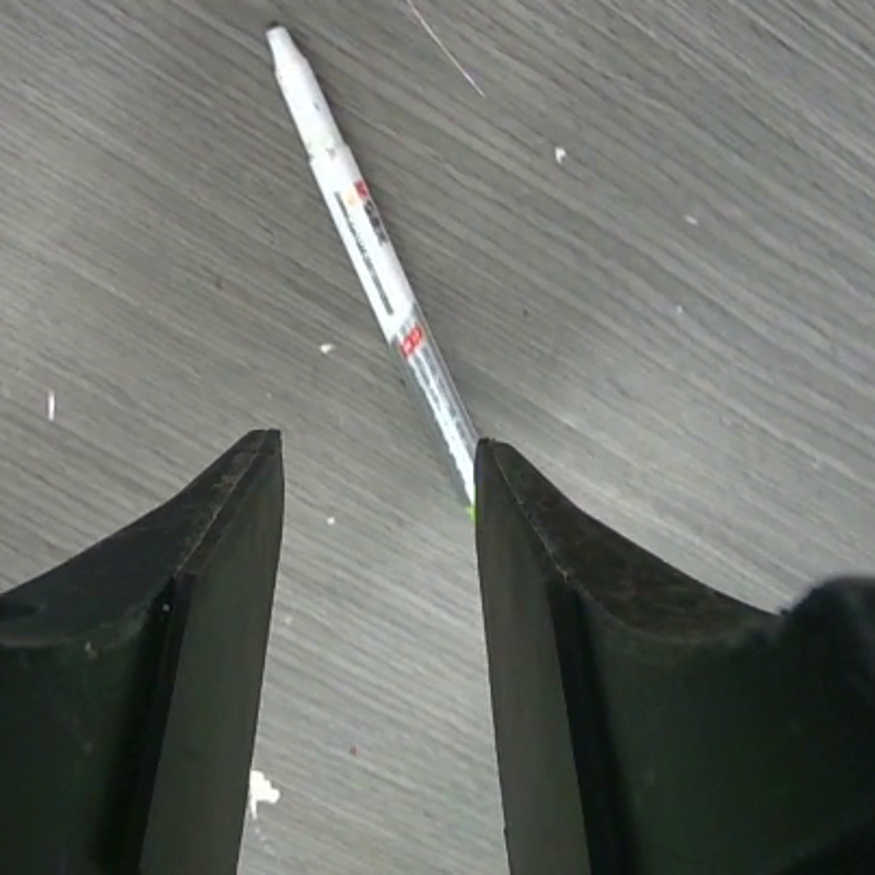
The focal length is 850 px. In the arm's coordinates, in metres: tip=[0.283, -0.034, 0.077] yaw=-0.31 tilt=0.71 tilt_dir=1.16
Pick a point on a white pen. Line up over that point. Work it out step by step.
White pen: at (346, 192)
Where the gripper would land: (355, 380)
Gap right in the picture ≈ -0.002 m
Gap up in the picture ≈ 0.046 m
Picture right, in the arm's axes = (cos(yaw), sin(yaw)) = (cos(-0.31), sin(-0.31)) = (0.952, -0.305)
Picture up, in the arm's axes = (-sin(yaw), cos(yaw)) = (0.305, 0.952)
Move = gap right · picture right + gap up · picture up = -0.002 · (0.952, -0.305) + 0.046 · (0.305, 0.952) = (0.012, 0.044) m
New position = tip + move = (0.283, -0.034) + (0.012, 0.044) = (0.295, 0.010) m
Distance to move = √(0.012² + 0.044²) = 0.046 m
Already lined up (within 0.02 m)? 0.046 ≥ 0.02, so no
